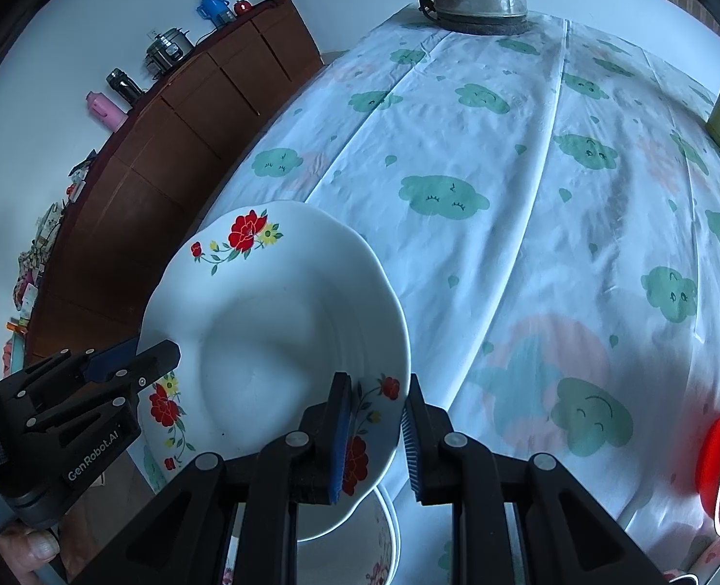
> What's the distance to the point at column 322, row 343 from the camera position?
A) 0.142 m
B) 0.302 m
A
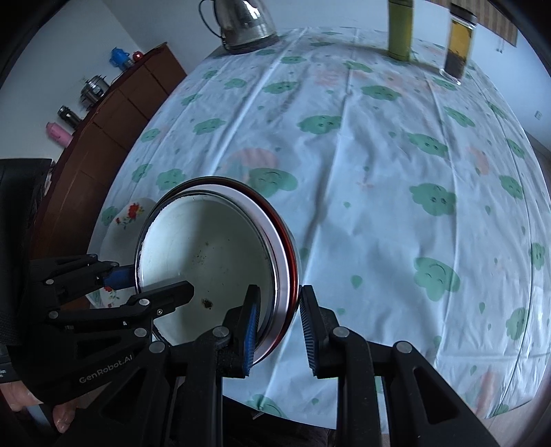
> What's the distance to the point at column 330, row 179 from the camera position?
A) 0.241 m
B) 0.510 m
A
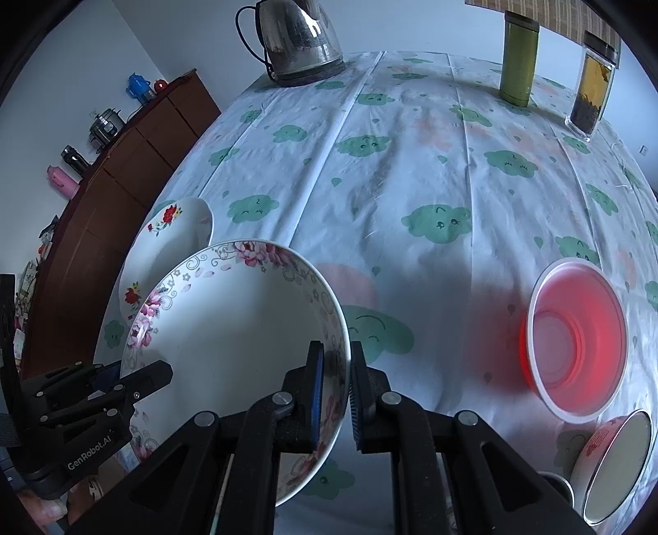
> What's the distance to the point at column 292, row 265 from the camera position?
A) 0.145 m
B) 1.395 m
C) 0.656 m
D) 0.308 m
A
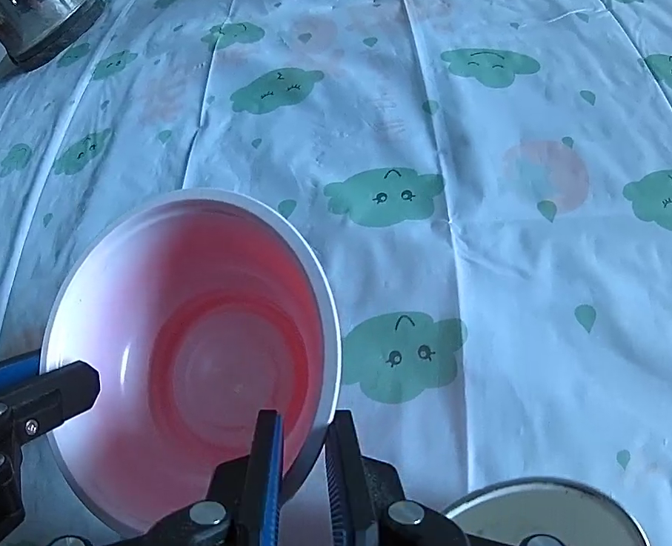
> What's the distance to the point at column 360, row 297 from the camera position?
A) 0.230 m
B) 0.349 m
A
